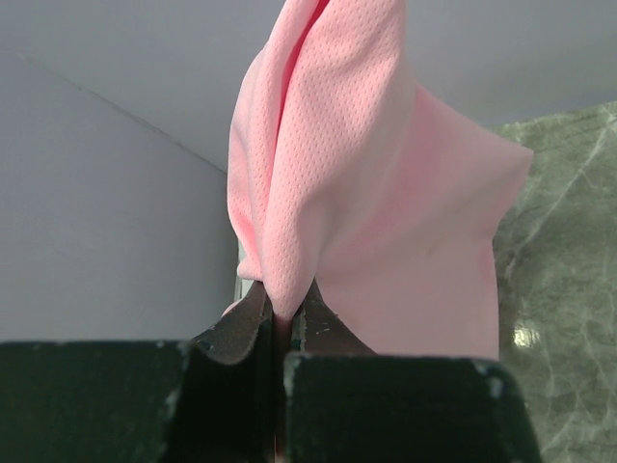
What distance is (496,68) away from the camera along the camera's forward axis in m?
0.321

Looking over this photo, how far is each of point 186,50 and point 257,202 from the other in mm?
287

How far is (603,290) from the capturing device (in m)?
0.314

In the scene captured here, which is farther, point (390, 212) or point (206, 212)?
point (206, 212)

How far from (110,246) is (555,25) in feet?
1.491

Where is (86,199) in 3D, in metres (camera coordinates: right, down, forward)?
(-0.233, -0.037, 0.395)

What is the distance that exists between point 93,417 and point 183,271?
0.489 meters

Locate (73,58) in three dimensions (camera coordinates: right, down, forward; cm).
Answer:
(-22.0, -16.5, 35.1)

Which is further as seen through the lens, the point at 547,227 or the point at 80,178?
the point at 80,178

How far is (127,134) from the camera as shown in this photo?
1.456 feet

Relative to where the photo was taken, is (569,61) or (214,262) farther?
(214,262)

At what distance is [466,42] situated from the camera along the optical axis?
11.68 inches

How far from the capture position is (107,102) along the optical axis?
418mm

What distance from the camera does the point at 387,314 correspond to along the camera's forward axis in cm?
16.4

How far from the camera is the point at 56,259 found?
1.195ft

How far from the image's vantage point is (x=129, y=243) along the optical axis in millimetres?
433

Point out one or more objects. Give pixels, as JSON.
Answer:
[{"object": "pink mesh cloth", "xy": [366, 192]}]

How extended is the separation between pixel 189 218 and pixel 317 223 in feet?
1.433
